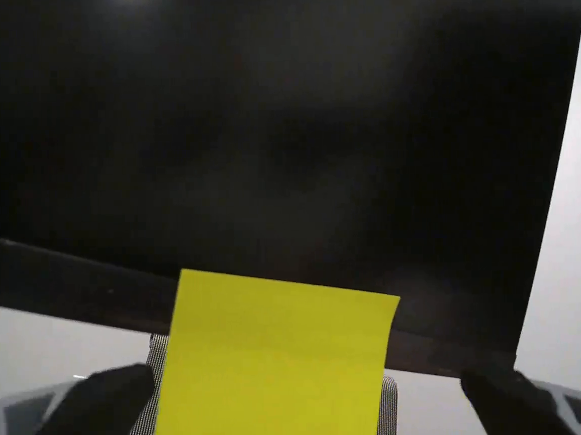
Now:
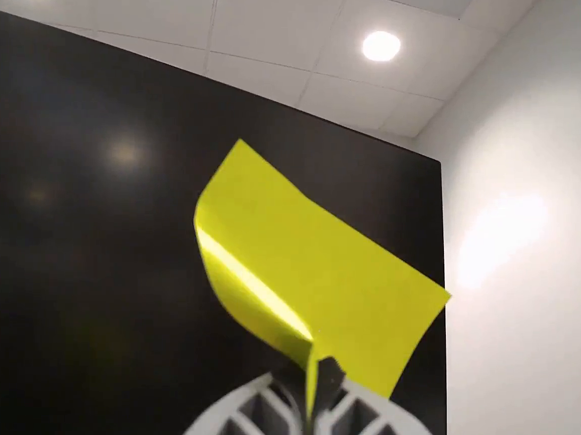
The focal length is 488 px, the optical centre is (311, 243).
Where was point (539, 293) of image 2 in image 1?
hidden
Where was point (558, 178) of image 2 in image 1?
out of view
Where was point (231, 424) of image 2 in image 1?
on the gripper
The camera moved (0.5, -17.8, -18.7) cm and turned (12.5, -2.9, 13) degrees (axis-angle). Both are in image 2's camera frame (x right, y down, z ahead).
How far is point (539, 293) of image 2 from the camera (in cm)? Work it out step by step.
Same point in image 1: hidden, so can't triangulate
Estimated depth ≈ 206.8 cm
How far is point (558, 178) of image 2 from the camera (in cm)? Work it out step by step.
Same point in image 1: out of view, so can't triangulate
Estimated depth ≈ 202.7 cm
